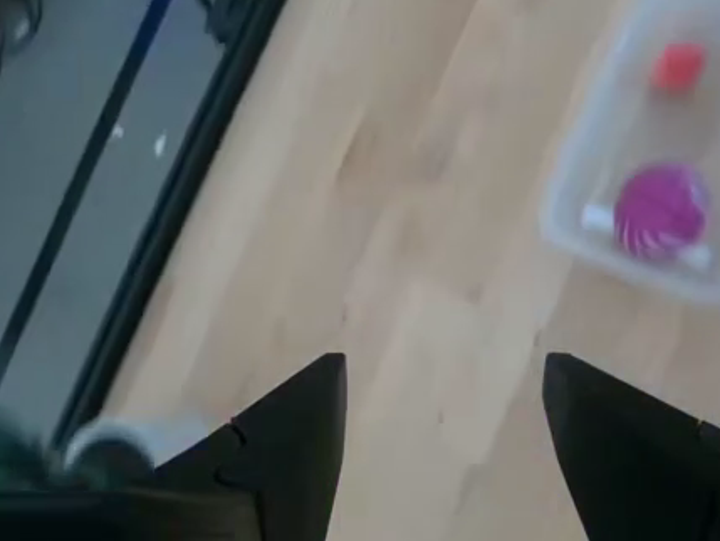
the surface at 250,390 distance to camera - 42.2 centimetres
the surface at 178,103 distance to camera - 160.5 centimetres
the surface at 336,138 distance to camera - 43.0 centimetres
